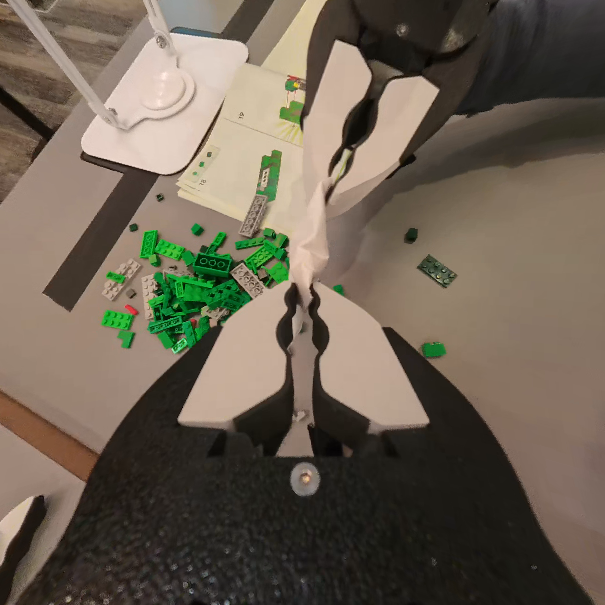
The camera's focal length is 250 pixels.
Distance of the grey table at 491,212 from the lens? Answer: It's about 24.9 cm away.
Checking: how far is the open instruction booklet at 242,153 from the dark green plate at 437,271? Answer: Close to 25.5 cm.
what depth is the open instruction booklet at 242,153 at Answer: 30.3 cm or so.
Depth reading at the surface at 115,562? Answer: The surface at 115,562 sits about 4.0 cm away.
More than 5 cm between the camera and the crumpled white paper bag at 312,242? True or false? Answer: True
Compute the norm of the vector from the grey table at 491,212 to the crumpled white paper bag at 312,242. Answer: Estimated: 22.1 cm.
